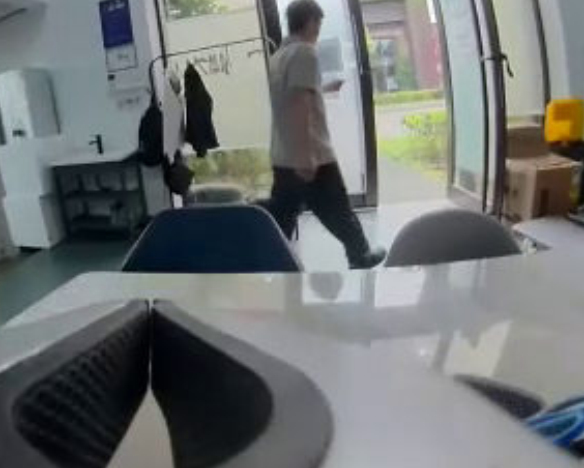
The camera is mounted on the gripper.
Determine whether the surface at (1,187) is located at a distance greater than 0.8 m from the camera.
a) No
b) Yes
b) Yes
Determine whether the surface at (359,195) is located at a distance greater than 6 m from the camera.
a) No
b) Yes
a) No
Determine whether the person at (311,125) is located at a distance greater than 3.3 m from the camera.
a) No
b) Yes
a) No
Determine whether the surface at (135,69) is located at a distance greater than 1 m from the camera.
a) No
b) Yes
b) Yes
